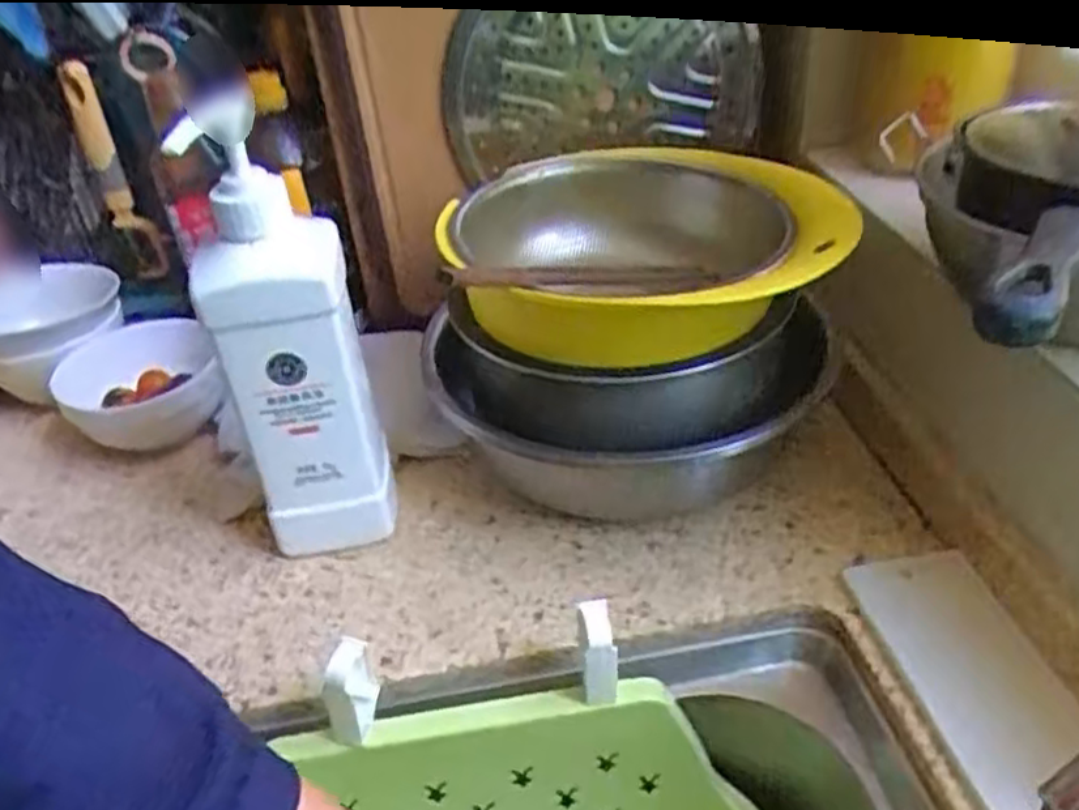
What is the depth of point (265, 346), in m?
0.482
